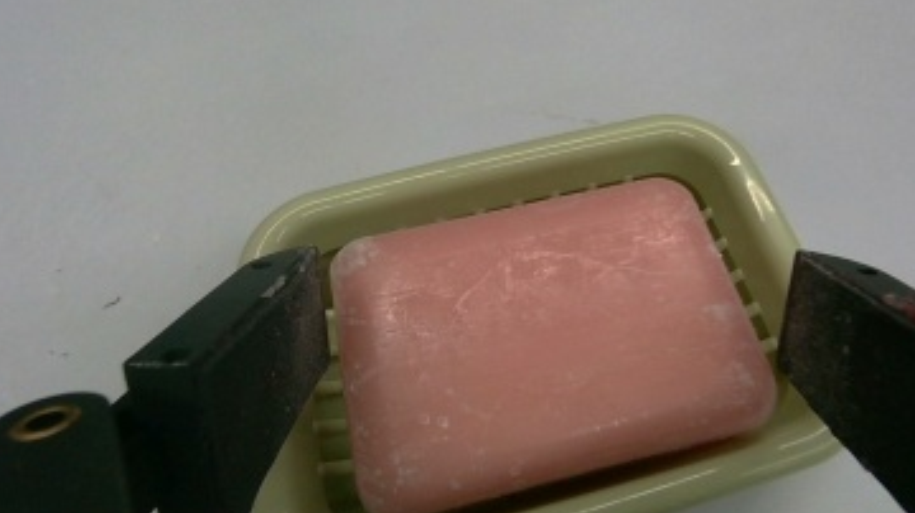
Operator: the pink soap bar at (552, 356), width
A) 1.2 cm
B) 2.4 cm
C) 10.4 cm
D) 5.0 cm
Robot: D
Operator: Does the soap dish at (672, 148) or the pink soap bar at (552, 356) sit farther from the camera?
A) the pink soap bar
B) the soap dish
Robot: B
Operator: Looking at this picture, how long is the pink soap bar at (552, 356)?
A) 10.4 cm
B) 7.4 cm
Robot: B
